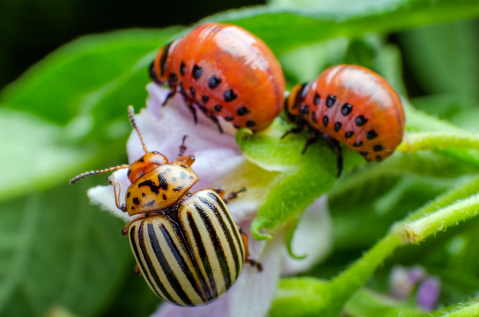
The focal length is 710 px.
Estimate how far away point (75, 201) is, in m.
0.06
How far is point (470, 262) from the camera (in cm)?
5.6
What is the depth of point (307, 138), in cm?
4.5
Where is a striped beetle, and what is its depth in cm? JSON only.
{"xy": [179, 229], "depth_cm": 4.3}
